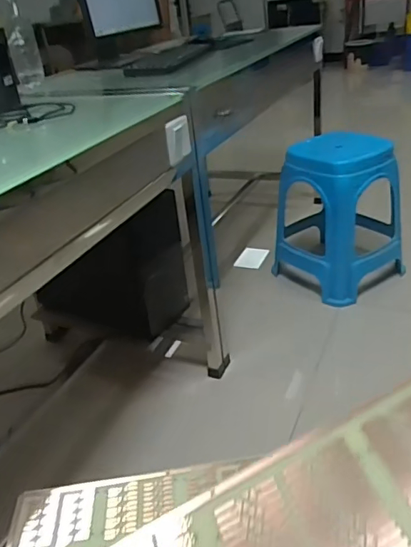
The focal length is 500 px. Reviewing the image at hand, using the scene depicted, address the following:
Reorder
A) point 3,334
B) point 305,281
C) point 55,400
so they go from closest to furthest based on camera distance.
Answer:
point 55,400
point 3,334
point 305,281

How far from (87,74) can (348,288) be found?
1.075 meters

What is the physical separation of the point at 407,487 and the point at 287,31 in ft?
6.256

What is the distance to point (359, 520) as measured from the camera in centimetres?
27.6

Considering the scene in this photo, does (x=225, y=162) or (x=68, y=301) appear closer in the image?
(x=68, y=301)

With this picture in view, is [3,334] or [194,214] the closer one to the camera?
[194,214]

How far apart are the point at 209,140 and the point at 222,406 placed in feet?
2.200

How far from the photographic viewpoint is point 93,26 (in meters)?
1.398

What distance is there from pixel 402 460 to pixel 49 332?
1414 millimetres

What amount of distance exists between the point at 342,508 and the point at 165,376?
112.2 cm

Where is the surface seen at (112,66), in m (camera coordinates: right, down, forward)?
(-0.313, -0.696, 1.671)

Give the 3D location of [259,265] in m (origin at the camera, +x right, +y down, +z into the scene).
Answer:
(0.264, -0.039, 2.454)

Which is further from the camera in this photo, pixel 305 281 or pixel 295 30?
pixel 295 30

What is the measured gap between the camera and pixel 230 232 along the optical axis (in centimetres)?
235.1

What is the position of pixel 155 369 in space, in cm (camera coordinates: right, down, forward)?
(-13.9, 26.6, 139.2)

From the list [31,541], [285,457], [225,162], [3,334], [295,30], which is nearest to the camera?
[285,457]

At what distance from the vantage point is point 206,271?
1.235 meters

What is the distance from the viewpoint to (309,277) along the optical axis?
167.4 centimetres

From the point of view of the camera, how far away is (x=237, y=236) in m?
2.384

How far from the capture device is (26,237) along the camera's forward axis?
0.788 m

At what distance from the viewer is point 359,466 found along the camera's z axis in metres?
0.294

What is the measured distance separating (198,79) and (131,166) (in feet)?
3.019

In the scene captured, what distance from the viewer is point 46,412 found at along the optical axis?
120.5 cm
